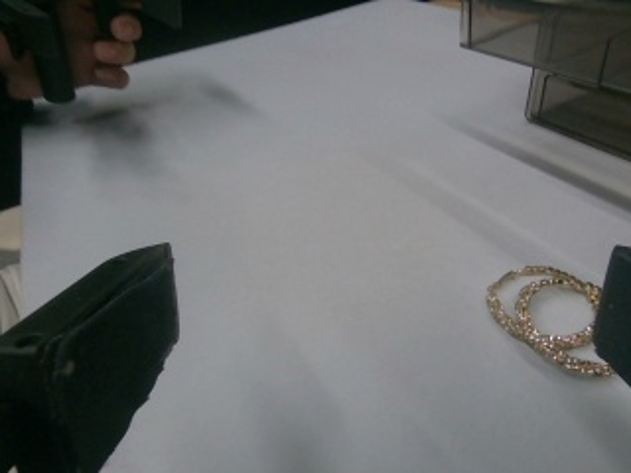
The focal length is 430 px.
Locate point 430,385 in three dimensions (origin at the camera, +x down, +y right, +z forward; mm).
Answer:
(53, 42, 151)

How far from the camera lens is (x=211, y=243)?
23.3 cm

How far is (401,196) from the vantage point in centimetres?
24.1

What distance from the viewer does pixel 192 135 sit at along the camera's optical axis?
341mm

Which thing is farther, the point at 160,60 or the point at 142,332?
the point at 160,60

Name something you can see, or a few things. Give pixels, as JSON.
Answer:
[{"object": "gold beaded bracelet", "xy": [547, 318]}]

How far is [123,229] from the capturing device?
0.835ft

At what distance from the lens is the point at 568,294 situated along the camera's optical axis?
6.76 inches

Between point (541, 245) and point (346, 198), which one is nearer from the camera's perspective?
point (541, 245)

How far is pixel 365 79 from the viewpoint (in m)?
0.386

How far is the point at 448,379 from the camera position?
5.98 inches

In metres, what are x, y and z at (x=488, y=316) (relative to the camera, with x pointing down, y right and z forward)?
(0.033, 0.070, 0.170)

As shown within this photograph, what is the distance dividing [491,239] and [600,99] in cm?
11.6

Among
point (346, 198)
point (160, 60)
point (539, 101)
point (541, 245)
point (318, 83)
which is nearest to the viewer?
point (541, 245)

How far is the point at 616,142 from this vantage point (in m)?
0.238

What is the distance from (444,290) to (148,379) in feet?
0.442

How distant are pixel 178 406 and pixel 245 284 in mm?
62

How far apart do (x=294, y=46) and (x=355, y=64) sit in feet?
0.354
